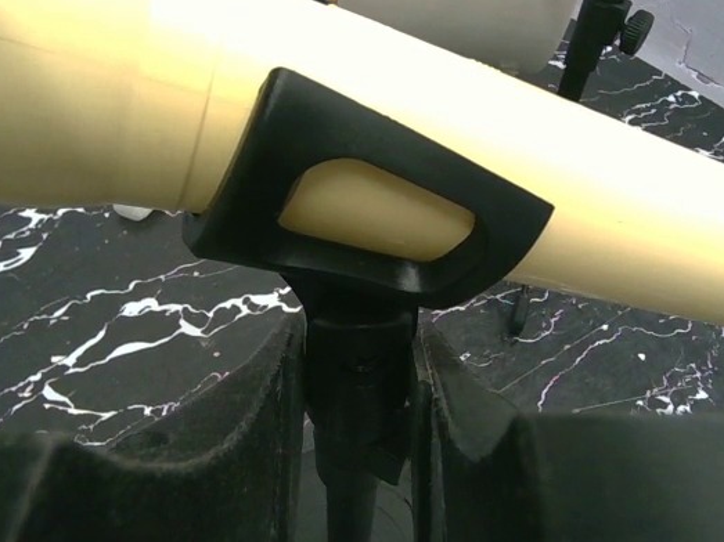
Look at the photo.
Input: Give me the depth of the surface at column 252, row 281.
A. 694 mm B. 1303 mm C. 197 mm D. 369 mm
Output: D.
Input: I'm trying to tell which is farther from the camera, the surface at column 514, row 318 or the surface at column 20, row 80.
A. the surface at column 514, row 318 B. the surface at column 20, row 80
Output: A.
Input: Hey, which is nearer the camera, the surface at column 395, row 333 or the surface at column 128, row 71?
A. the surface at column 128, row 71 B. the surface at column 395, row 333
Output: A.
Input: In this picture, how far from the camera is the surface at column 26, row 270?
A. 259 mm B. 369 mm
Output: B.
Input: Please verify whether the lens is less than 100 mm from the surface at column 7, row 89.
A. No B. Yes
Output: B.
